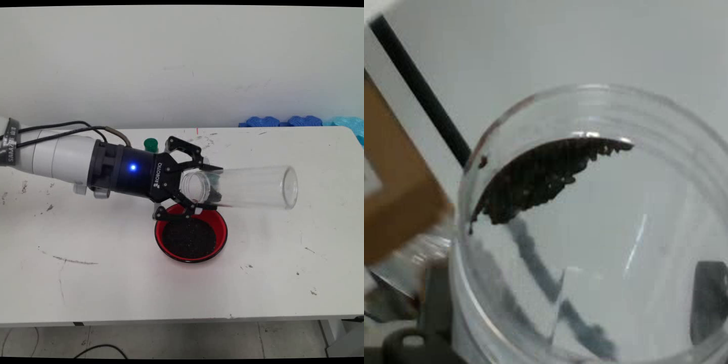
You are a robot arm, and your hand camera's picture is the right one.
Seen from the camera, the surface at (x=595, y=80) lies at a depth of 1007 mm.
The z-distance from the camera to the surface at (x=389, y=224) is 1164 mm.
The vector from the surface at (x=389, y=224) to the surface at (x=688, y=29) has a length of 489 mm.
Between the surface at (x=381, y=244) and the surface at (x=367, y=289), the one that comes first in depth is the surface at (x=367, y=289).
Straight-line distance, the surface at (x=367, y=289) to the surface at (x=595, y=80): 373 mm.
